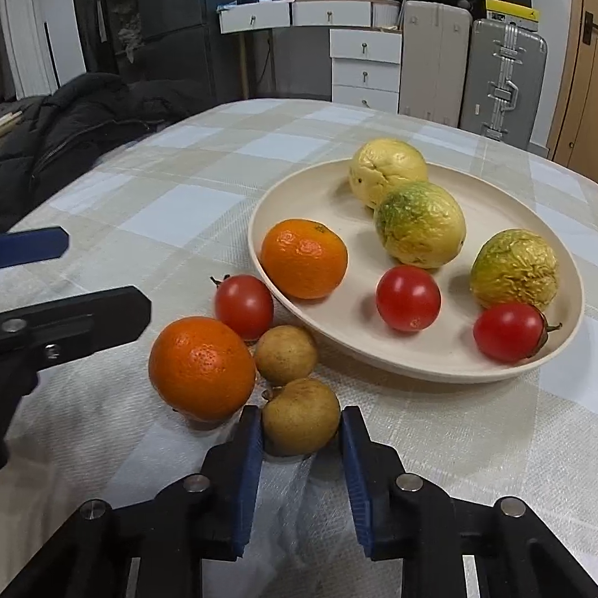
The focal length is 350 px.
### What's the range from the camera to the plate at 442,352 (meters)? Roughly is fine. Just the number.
0.15

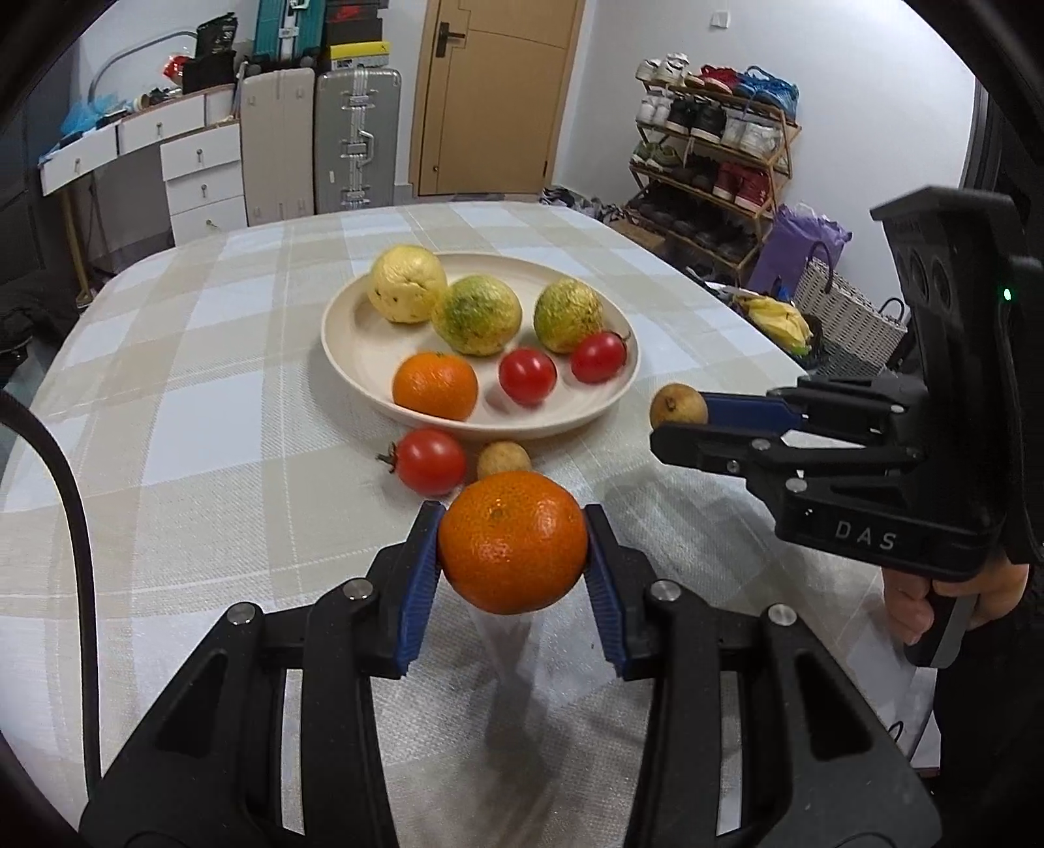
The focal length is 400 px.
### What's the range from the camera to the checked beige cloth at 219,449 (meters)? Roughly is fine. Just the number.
0.17

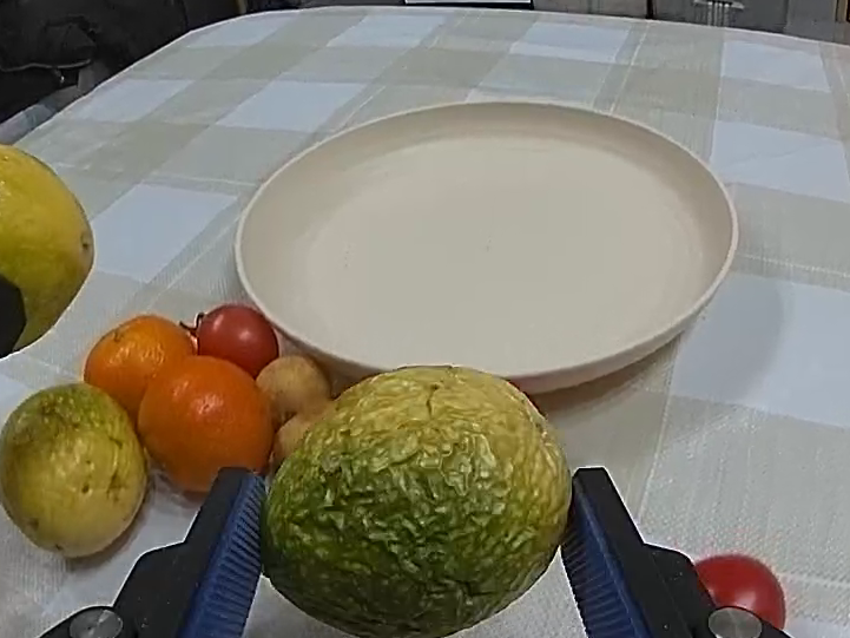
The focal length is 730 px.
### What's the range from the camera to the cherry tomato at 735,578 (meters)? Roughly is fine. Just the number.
0.15

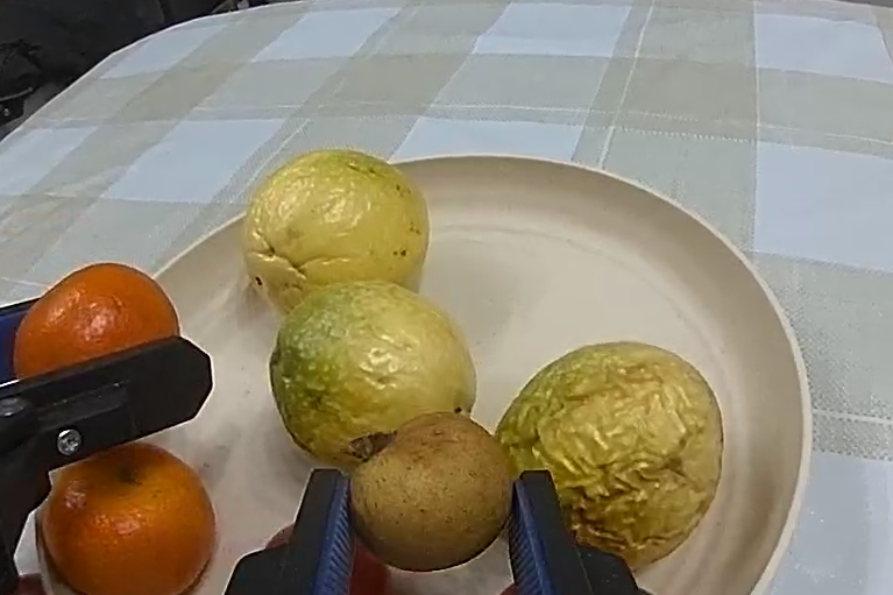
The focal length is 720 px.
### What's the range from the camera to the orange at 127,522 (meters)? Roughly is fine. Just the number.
0.14

